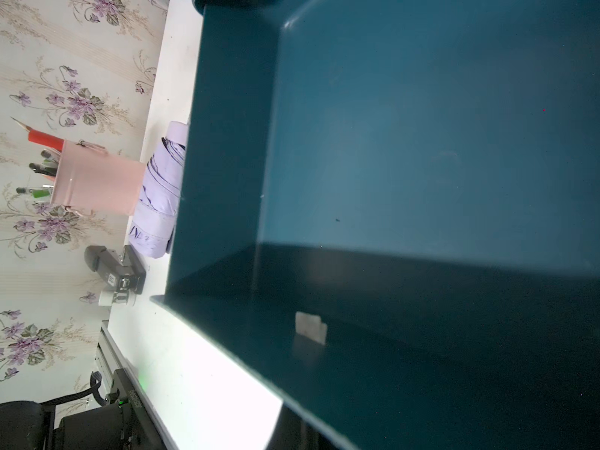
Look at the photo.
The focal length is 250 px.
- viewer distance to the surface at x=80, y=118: 0.523 metres
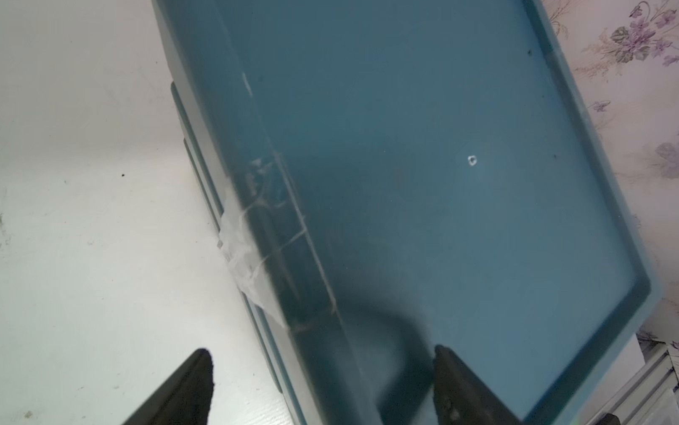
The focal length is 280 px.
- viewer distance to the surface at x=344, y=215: 0.096 metres
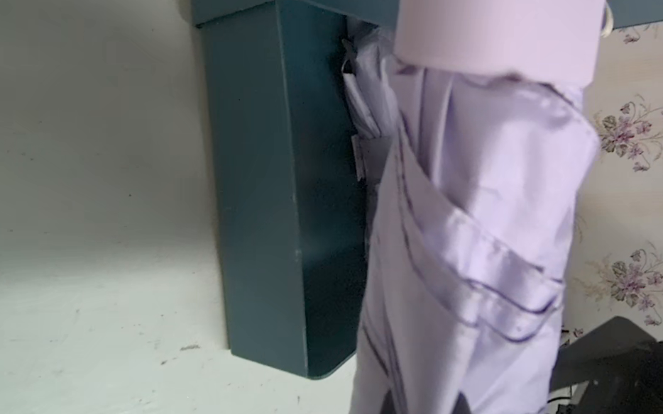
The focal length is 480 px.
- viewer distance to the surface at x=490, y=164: 0.077 metres
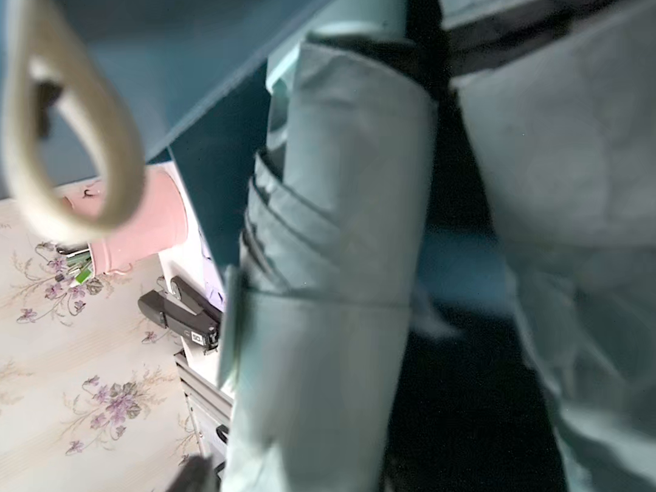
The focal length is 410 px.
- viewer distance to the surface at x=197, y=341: 0.468 metres
